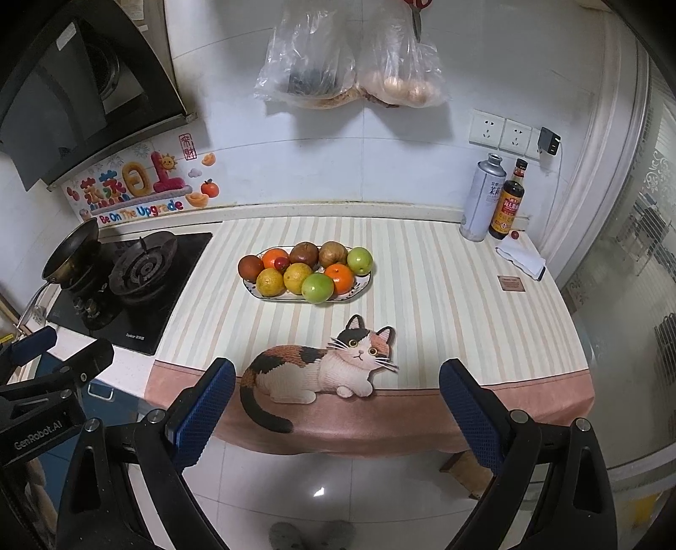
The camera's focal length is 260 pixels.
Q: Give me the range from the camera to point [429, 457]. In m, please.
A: Its depth is about 0.92 m.
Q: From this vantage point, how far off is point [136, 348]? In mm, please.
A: Its depth is about 456 mm.
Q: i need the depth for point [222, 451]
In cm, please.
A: It's about 95 cm away.
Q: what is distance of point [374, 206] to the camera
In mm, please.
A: About 689 mm.
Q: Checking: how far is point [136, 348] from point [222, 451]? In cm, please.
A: 79 cm
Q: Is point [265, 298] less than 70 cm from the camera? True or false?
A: True
